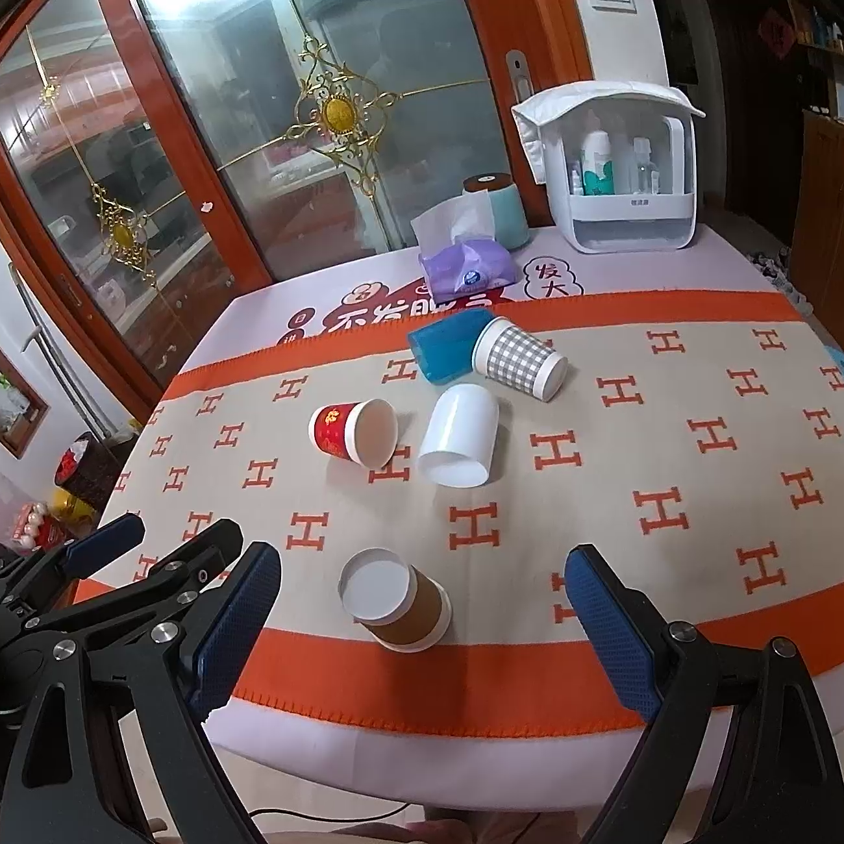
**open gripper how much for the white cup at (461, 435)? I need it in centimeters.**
Just about 6.5 centimeters.

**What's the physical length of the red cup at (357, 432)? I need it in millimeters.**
I make the red cup at (357, 432) about 94 millimeters.

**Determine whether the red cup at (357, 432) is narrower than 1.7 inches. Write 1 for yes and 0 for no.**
0

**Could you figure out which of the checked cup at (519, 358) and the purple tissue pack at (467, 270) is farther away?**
The purple tissue pack is deeper.

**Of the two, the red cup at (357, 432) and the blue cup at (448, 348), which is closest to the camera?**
The red cup is closer.

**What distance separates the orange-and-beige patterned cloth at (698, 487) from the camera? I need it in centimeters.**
Looks like 31.5 centimeters.

